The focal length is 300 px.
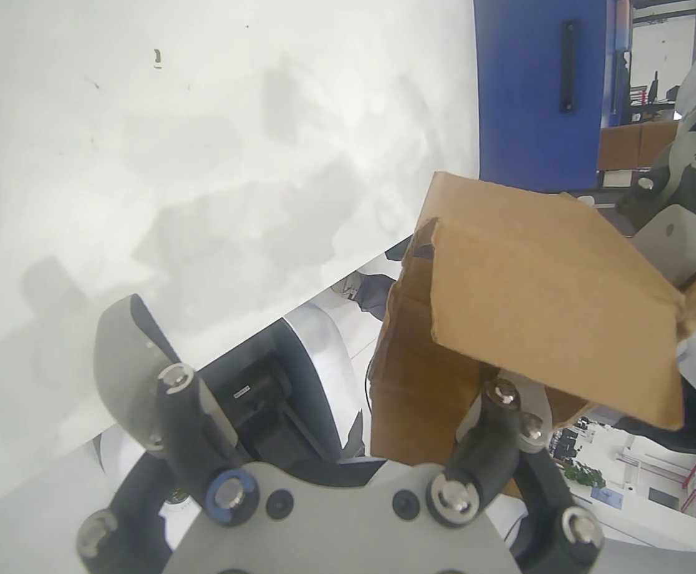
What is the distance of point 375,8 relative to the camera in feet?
1.04

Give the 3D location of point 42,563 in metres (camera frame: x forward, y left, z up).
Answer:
(0.617, 0.764, -0.687)

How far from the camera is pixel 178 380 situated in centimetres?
7.8

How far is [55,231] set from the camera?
0.16 meters

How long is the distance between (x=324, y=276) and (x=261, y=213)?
3.79 inches

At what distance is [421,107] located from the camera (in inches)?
15.97

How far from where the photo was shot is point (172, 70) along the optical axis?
194mm

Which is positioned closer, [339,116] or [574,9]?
[339,116]

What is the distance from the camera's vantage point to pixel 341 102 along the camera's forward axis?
30.3 cm

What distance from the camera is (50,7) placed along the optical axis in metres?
0.14

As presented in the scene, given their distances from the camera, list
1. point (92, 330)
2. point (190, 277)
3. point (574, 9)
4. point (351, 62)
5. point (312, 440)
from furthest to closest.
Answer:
point (312, 440) → point (574, 9) → point (351, 62) → point (190, 277) → point (92, 330)

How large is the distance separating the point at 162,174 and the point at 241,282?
0.10 m

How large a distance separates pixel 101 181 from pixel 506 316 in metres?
0.23

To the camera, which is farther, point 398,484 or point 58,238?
point 58,238

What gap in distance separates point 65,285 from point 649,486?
20.170ft

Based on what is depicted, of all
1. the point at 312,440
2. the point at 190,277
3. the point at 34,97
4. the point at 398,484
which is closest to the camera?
the point at 398,484

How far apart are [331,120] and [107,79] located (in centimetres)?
18.4

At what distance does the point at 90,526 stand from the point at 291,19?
1.112 feet

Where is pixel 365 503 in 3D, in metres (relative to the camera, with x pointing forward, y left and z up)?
(0.059, -0.004, -0.045)

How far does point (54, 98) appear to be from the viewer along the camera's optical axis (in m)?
0.15

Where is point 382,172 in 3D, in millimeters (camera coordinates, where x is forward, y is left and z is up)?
(367, -42, 139)

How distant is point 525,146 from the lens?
54.9 cm

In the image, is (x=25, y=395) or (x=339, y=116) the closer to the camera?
(x=25, y=395)
